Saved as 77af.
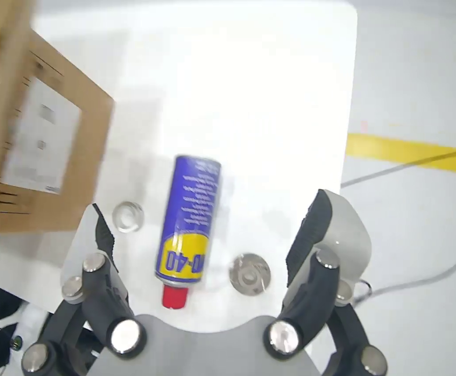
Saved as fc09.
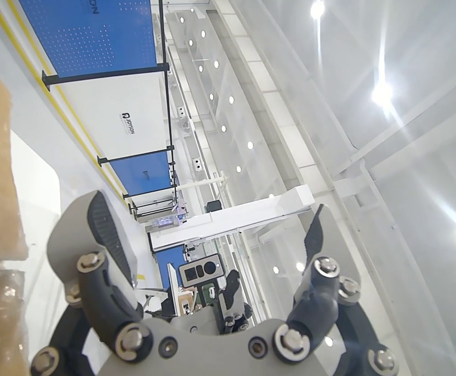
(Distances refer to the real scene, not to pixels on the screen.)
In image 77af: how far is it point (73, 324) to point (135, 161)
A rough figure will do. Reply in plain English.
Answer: approx 30 cm
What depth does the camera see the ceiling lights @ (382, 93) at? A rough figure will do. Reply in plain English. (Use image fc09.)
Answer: About 618 cm from the camera.
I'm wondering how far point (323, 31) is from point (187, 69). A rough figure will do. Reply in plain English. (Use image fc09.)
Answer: approx 606 cm
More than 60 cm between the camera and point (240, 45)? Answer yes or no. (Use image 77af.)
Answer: no
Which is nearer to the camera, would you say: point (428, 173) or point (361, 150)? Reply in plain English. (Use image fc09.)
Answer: The nearer one is point (428, 173).
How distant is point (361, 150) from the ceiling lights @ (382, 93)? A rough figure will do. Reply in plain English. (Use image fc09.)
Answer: I get 173 cm.
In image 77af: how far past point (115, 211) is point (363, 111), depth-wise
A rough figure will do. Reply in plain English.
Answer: That's about 56 cm.
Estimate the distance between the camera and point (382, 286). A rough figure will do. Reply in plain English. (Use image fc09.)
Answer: That's 664 cm.
